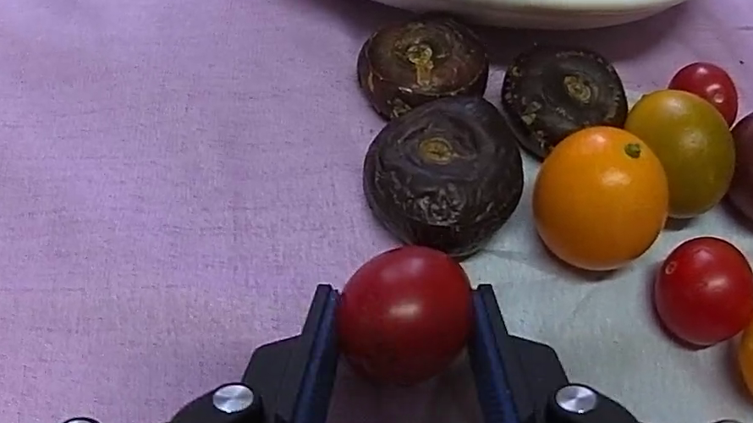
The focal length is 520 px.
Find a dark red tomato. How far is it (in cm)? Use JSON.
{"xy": [402, 321], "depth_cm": 10.4}
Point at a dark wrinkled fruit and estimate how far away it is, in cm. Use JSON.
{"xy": [444, 168], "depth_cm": 13.3}
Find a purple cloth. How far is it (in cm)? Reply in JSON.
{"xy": [63, 168], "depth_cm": 14.7}
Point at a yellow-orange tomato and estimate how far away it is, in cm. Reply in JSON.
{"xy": [600, 195], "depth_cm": 11.8}
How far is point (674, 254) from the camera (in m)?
0.125
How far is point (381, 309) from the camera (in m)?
0.105
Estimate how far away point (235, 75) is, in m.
0.174
